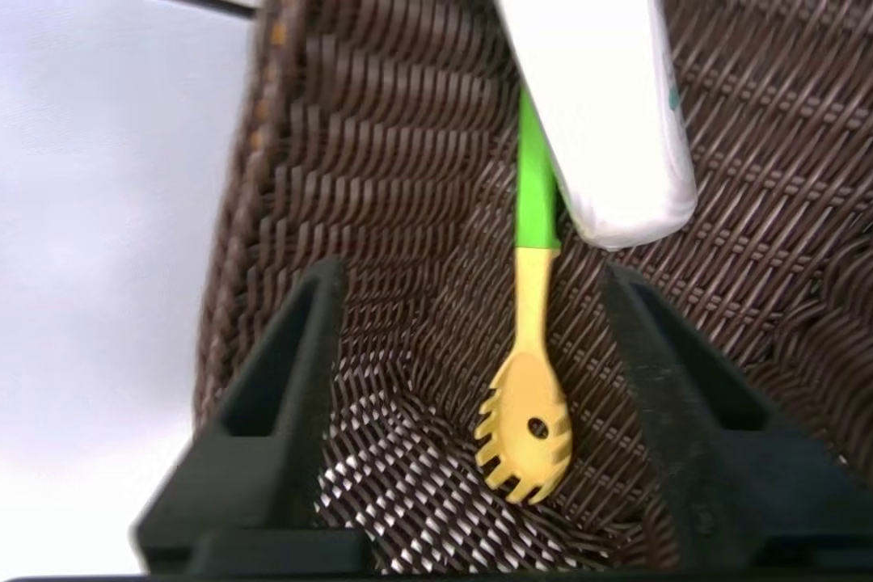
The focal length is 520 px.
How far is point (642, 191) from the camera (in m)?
0.145
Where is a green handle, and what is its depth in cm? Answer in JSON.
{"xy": [534, 212], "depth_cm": 20.2}
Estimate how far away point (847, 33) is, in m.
0.146
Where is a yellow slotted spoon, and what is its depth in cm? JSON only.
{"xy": [527, 427], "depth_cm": 22.1}
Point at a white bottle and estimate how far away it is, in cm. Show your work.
Position in the image: (588, 43)
Endpoints: (543, 128), (678, 97)
Size in pixels = √((678 - 543)² + (128 - 97)²) = 139 px
Physical size ≈ 3.6 cm
Depth = focal length · physical size / size in pixels = 520 · 3.6 / 139 = 13.5 cm
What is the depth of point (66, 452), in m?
0.202
